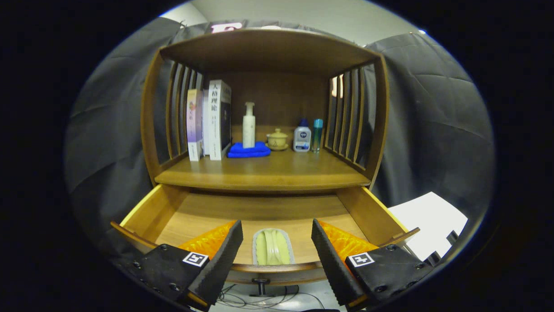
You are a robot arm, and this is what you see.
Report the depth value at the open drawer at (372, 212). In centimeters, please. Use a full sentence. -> Measured from the camera, the open drawer at (372, 212) is 25.1 cm away.
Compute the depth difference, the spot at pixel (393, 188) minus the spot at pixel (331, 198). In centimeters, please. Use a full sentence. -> The difference in camera distance, the spot at pixel (393, 188) minus the spot at pixel (331, 198), is 32.2 cm.
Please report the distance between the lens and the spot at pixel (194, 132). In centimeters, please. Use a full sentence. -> The z-distance from the camera to the spot at pixel (194, 132) is 37.1 cm.
